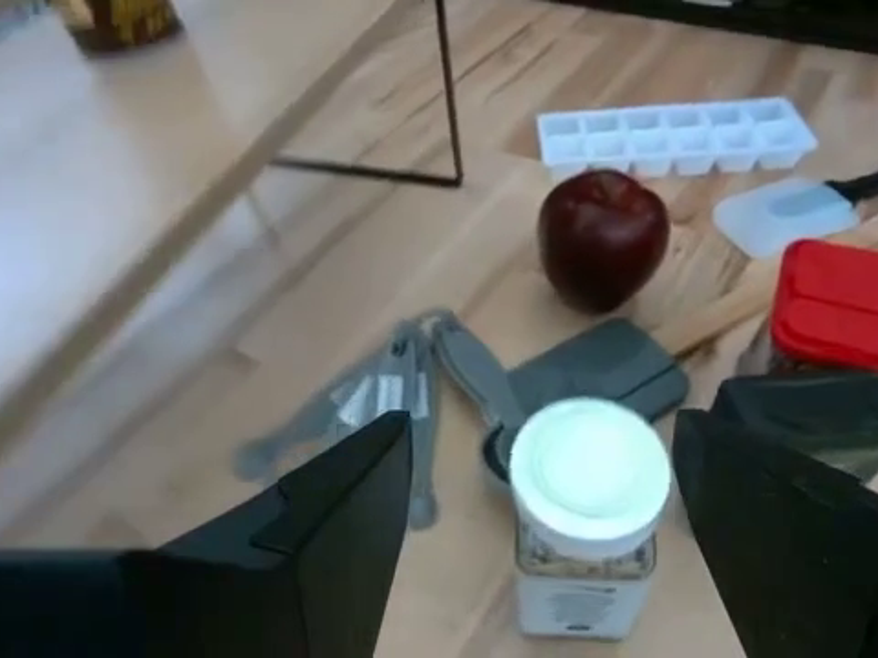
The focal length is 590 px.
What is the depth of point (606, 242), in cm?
30.7
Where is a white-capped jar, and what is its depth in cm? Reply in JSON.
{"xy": [588, 465], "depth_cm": 17.4}
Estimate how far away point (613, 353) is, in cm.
32.8
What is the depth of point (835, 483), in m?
0.07
